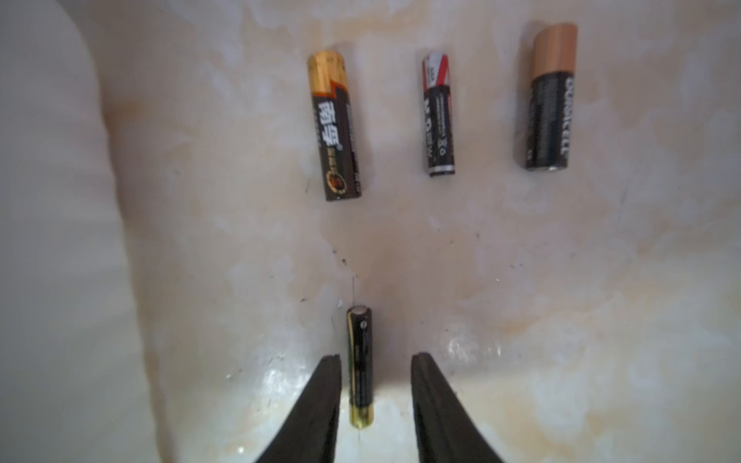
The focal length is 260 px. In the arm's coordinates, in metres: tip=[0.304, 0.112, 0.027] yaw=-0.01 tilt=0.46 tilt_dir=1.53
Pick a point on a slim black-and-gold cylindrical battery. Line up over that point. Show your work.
Slim black-and-gold cylindrical battery: at (359, 314)
Spot straight below the gripper: (374, 360)
Gap right in the image ≈ -0.006 m
Gap up in the image ≈ 0.019 m
Image right, in the arm's axes = (cos(yaw), sin(yaw)) = (cos(-0.01), sin(-0.01)) = (1.000, -0.010)
Image up, in the arm's axes = (-sin(yaw), cos(yaw)) = (0.010, 1.000)
Move = gap right · image right + gap up · image up = -0.006 · (1.000, -0.010) + 0.019 · (0.010, 1.000) = (-0.006, 0.019) m
Goal = tip + move = (0.304, 0.112) + (-0.006, 0.019) = (0.298, 0.131) m
Distance to move = √((-0.006)² + 0.019²) = 0.01992 m
Lined up already (within 0.02 m)? 0.01992 < 0.02, so yes
